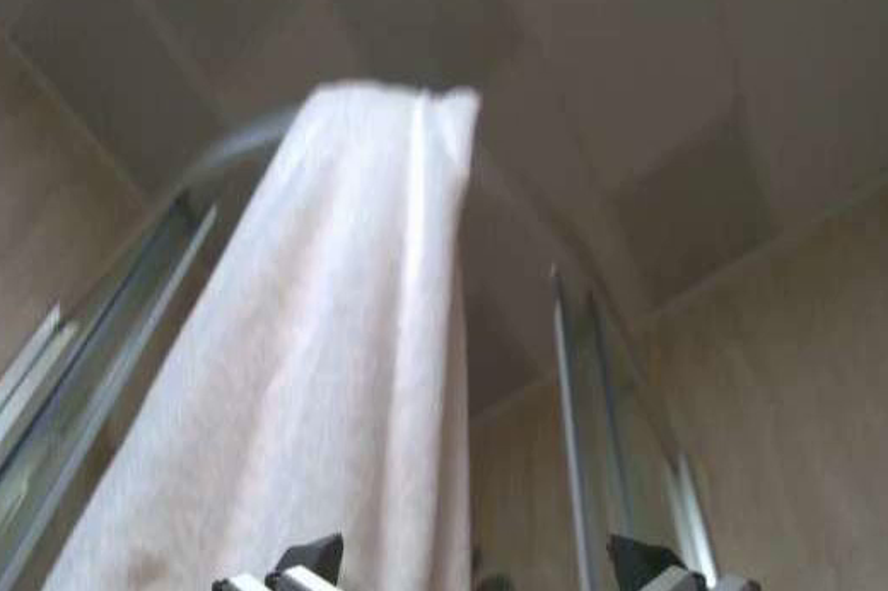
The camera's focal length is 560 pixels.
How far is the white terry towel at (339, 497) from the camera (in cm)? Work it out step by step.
Actual span ≈ 22.6 cm
Opposite edges: (149, 394), (468, 568)
Span in pixels = √((468 − 149)² + (568 − 394)²) = 363 px
Depth = focal length × actual span ÷ span in pixels = 560 × 22.6 ÷ 363 = 34.9 cm
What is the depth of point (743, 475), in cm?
101.9
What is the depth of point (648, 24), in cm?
102.9
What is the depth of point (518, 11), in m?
1.03
